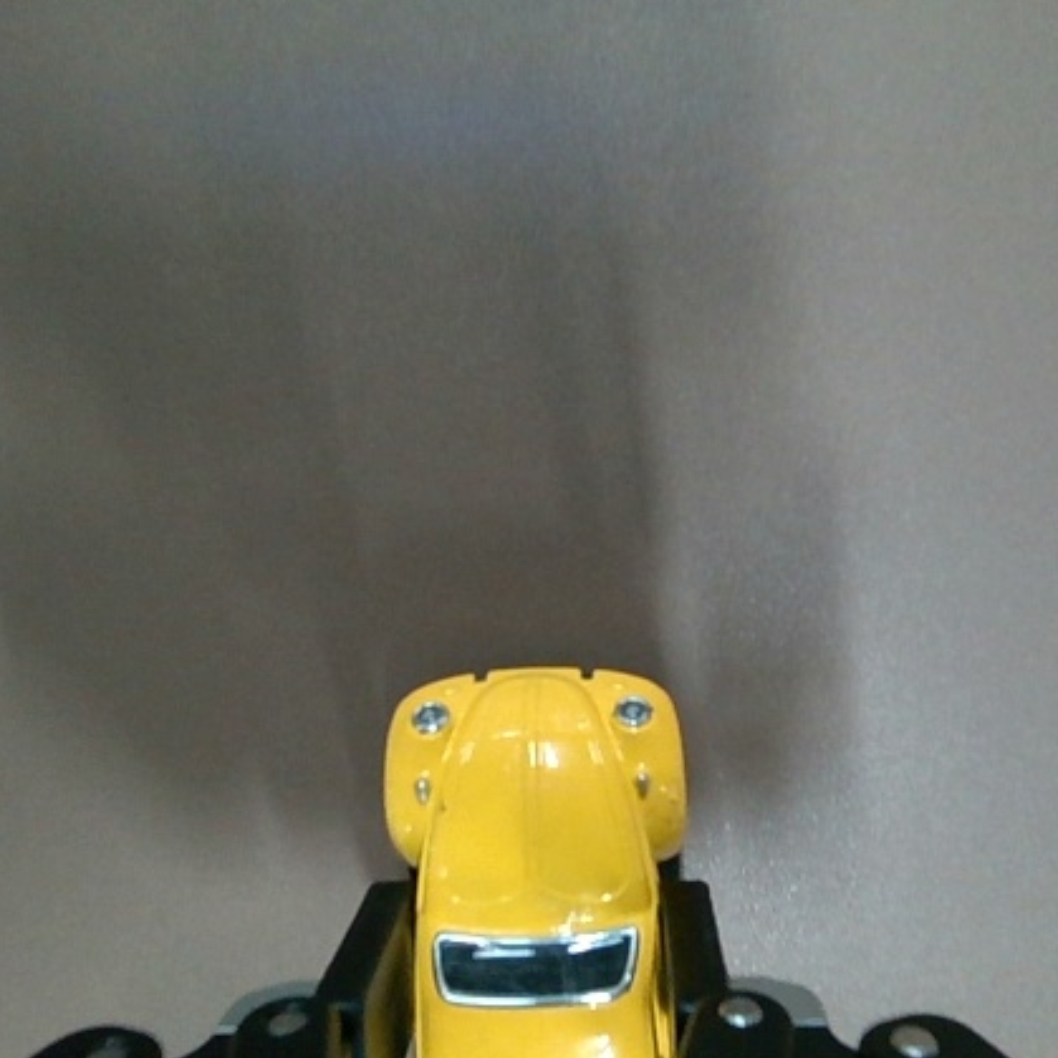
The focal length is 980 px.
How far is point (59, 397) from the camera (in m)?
0.155
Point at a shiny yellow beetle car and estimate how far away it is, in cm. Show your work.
Location: (534, 781)
Edge pixels: (417, 921), (657, 921)
Size in pixels = 657 - 417 = 240 px
Physical size ≈ 3.3 cm
Depth = focal length · physical size / size in pixels = 980 · 3.3 / 240 = 13.5 cm
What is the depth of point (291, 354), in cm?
15.4
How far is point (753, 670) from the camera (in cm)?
16.2
